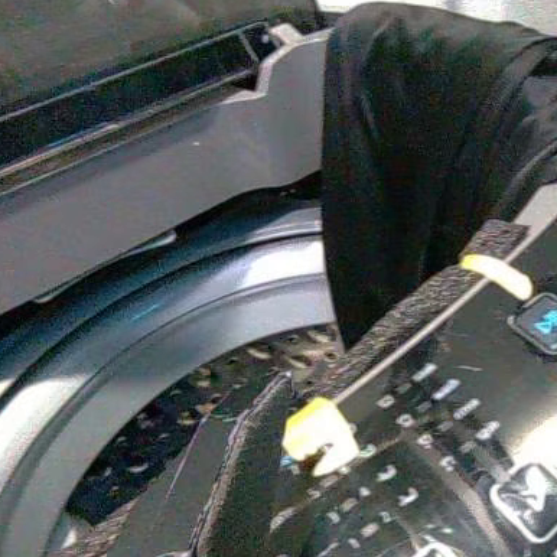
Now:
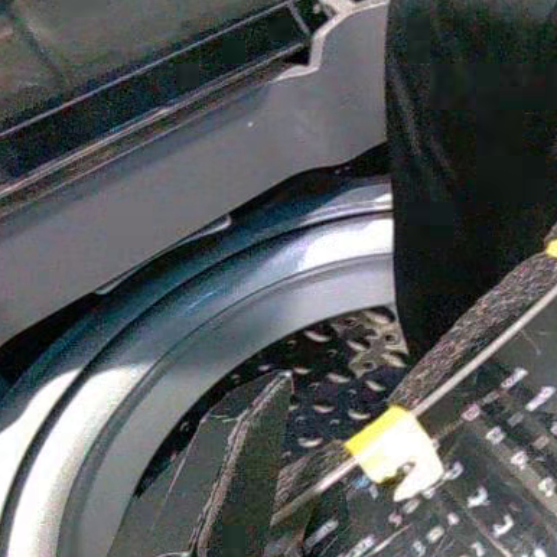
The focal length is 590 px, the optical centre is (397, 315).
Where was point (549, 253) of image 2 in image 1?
[461, 265]
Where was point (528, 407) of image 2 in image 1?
[436, 396]
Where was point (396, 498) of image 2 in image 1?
[315, 474]
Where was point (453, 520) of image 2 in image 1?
[365, 492]
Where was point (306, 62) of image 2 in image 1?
[253, 88]
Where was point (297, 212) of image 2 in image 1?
[242, 231]
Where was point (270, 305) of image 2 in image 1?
[214, 320]
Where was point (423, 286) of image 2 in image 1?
[362, 304]
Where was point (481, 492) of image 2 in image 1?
[390, 469]
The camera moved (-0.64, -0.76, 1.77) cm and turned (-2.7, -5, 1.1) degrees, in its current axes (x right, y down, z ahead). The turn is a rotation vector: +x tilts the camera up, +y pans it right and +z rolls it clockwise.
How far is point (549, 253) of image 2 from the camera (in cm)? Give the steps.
In image 1: (461, 265)
Lens distortion: small
With the camera's turn undone = (461, 265) rotated by (2.7, 5, -1.1) degrees = (513, 234)
Disparity in x = 513 - 549 = -36 px
Pixels from centre = 513 - 397 = 116 px
Depth = (focal length · move right - pixels from centre · move ahead) / disparity = (590 · (-0.64) - 116 · 1.77) / (-36) = (-377.6 - 205.32) / (-36) = -582.92 / (-36) = 16.2 cm
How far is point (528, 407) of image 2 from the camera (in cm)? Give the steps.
In image 1: (436, 396)
Lens distortion: small
With the camera's turn undone = (436, 396) rotated by (2.7, 5, -1.1) degrees = (489, 367)
Disparity in y = 367 - 407 = -40 px
Pixels from centre = 367 - 315 = 52 px
Depth = (focal length · move down - pixels from centre · move ahead) / disparity = (590 · (-0.76) - 52 · 1.77) / (-40) = (-448.4 - 92.04) / (-40) = -540.44 / (-40) = 13.5 cm
